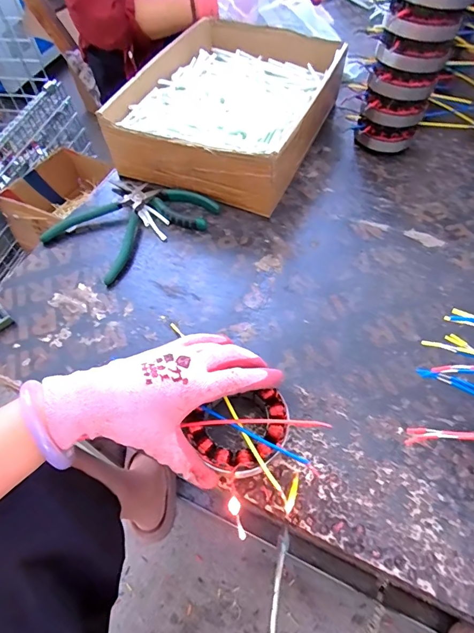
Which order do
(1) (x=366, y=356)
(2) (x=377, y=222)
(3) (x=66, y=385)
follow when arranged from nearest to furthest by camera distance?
(3) (x=66, y=385)
(1) (x=366, y=356)
(2) (x=377, y=222)

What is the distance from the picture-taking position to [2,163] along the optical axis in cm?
102.3

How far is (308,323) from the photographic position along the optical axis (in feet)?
1.393

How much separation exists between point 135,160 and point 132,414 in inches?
14.79

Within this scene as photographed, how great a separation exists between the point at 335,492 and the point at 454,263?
297mm

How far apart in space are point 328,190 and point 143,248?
25.8cm

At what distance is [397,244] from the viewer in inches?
19.00

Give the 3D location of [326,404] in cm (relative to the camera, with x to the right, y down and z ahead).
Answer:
(8.4, 8.2, 37.4)

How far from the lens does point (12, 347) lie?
1.380ft

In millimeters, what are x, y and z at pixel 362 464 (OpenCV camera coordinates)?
(107, 126, 342)

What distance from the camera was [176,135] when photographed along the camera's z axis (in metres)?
0.483

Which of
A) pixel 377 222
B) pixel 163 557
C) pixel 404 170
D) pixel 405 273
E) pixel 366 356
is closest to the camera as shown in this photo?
pixel 366 356

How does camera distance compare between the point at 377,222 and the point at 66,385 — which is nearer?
the point at 66,385

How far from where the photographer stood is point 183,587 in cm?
76.0

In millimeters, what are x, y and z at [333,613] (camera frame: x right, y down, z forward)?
(174, 537, 725)

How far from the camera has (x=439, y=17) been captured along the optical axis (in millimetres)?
461

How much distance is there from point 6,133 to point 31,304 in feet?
2.563

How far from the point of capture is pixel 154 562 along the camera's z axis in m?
0.793

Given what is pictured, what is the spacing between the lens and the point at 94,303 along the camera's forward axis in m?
0.446

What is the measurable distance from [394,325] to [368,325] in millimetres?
26

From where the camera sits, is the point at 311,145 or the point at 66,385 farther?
the point at 311,145

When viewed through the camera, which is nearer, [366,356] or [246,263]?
[366,356]

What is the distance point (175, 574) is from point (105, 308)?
0.606 m
